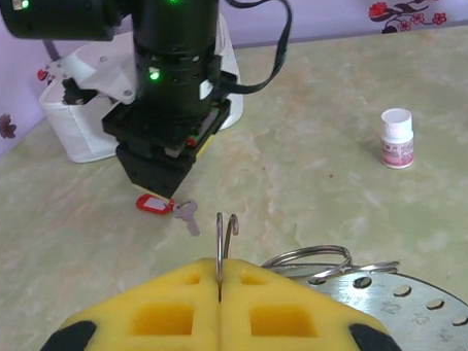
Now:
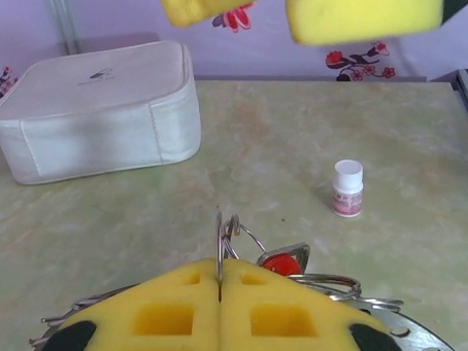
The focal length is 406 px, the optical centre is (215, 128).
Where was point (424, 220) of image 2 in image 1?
out of view
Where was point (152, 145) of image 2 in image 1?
hidden
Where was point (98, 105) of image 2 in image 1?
hidden
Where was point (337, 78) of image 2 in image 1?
[383, 31]
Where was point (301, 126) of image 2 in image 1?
[346, 82]
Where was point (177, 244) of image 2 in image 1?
[226, 206]
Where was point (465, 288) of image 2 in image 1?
out of view
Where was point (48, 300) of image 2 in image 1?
[108, 264]
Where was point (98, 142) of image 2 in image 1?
hidden
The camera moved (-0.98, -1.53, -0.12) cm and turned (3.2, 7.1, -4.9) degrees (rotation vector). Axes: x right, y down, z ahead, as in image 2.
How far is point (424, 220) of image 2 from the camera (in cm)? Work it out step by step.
In image 1: out of view, so can't triangulate
Depth by eye ≈ 37.6 cm
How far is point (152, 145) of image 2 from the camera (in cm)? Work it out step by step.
In image 1: hidden, so can't triangulate
Depth by eye ≈ 49.8 cm
